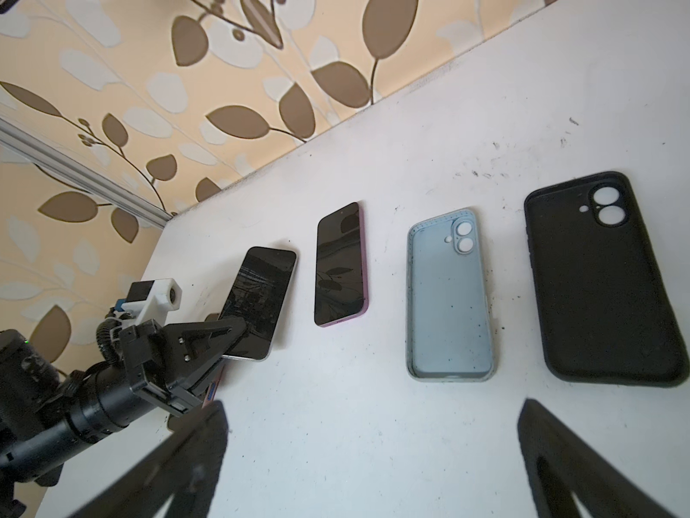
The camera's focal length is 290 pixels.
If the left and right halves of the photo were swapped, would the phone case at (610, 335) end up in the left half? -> yes
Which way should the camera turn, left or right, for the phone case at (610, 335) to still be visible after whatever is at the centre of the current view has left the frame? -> right
